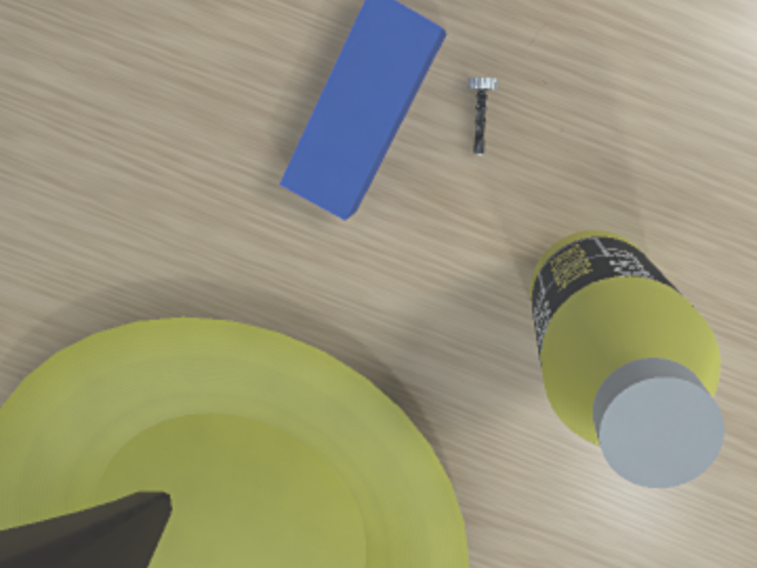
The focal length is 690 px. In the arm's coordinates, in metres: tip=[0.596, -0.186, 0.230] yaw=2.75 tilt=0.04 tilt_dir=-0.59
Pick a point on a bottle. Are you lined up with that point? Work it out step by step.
Bottle: at (627, 358)
Spot straight below the gripper: (491, 254)
Gap right in the picture ≈ 0.038 m
Gap up in the picture ≈ -0.002 m
Picture right, in the arm's axes = (cos(yaw), sin(yaw)) = (cos(2.75), sin(2.75)) = (-0.924, 0.382)
Picture up, in the arm's axes = (-sin(yaw), cos(yaw)) = (-0.382, -0.924)
Move = gap right * picture right + gap up * picture up = 0.038 * (-0.924, 0.382) + (-0.002) * (-0.382, -0.924) = (-0.034, 0.016) m
Goal = tip + move = (0.596, -0.186) + (-0.034, 0.016) = (0.562, -0.170) m
Length of the move = sqrt((-0.034)^2 + 0.016^2) = 0.038 m
Lined up (within 0.02 m)? 0.038 >= 0.02, so no
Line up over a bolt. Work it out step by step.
Bolt: at (480, 108)
Spot straight below the gripper: (491, 254)
Gap right in the picture ≈ -0.005 m
Gap up in the picture ≈ 0.060 m
Picture right, in the arm's axes = (cos(yaw), sin(yaw)) = (cos(2.75), sin(2.75)) = (-0.924, 0.382)
Picture up, in the arm's axes = (-sin(yaw), cos(yaw)) = (-0.382, -0.924)
Move = gap right * picture right + gap up * picture up = -0.005 * (-0.924, 0.382) + 0.060 * (-0.382, -0.924) = (-0.018, -0.057) m
Goal = tip + move = (0.596, -0.186) + (-0.018, -0.057) = (0.578, -0.243) m
Length of the move = sqrt((-0.018)^2 + (-0.057)^2) = 0.060 m
Lined up before the move (within 0.02 m)? 0.060 >= 0.02, so no
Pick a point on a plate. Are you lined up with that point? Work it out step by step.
Plate: at (251, 489)
Spot straight below the gripper: (491, 254)
Gap right in the picture ≈ -0.113 m
Gap up in the picture ≈ -0.115 m
Picture right, in the arm's axes = (cos(yaw), sin(yaw)) = (cos(2.75), sin(2.75)) = (-0.924, 0.382)
Picture up, in the arm's axes = (-sin(yaw), cos(yaw)) = (-0.382, -0.924)
Move = gap right * picture right + gap up * picture up = -0.113 * (-0.924, 0.382) + (-0.115) * (-0.382, -0.924) = (0.148, 0.063) m
Goal = tip + move = (0.596, -0.186) + (0.148, 0.063) = (0.744, -0.123) m
Length of the move = sqrt(0.148^2 + 0.063^2) = 0.161 m
Lined up (within 0.02 m)? 0.161 >= 0.02, so no
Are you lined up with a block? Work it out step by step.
Block: at (362, 104)
Spot straight below the gripper: (491, 254)
Gap right in the picture ≈ -0.048 m
Gap up in the picture ≈ 0.062 m
Picture right, in the arm's axes = (cos(yaw), sin(yaw)) = (cos(2.75), sin(2.75)) = (-0.924, 0.382)
Picture up, in the arm's axes = (-sin(yaw), cos(yaw)) = (-0.382, -0.924)
Move = gap right * picture right + gap up * picture up = -0.048 * (-0.924, 0.382) + 0.062 * (-0.382, -0.924) = (0.021, -0.076) m
Goal = tip + move = (0.596, -0.186) + (0.021, -0.076) = (0.617, -0.262) m
Length of the move = sqrt(0.021^2 + (-0.076)^2) = 0.079 m
Lined up (within 0.02 m)? 0.079 >= 0.02, so no
